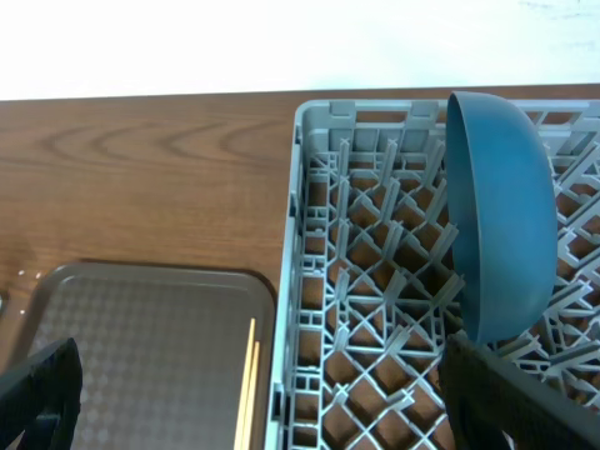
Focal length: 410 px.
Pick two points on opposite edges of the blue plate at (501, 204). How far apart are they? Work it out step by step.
Real size ≈ 16.4 cm
Edges: (489, 95), (515, 335)
Size in pixels = √((515 - 489)² + (335 - 95)²) = 241 px
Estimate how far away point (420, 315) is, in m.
0.434
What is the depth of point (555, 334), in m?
0.409
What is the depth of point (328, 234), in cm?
49.2
